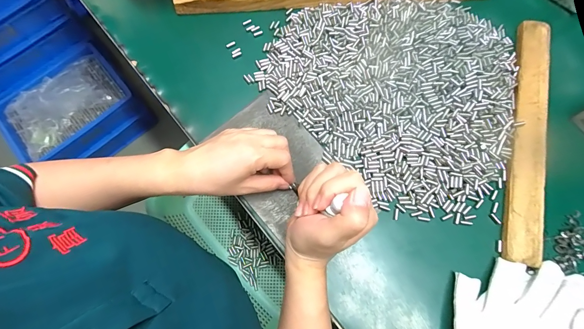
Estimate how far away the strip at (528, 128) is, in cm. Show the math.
Edges: (537, 21), (520, 263)
True size ~ 28.8 cm
Size in the image = sqrt((537 - 520)**2 + (263 - 21)**2) = 243 px
Focal length ~ 300 px
Distance from the camera = focal length * true size / size in the image = 300 * 28.8 / 243 = 35.6 cm
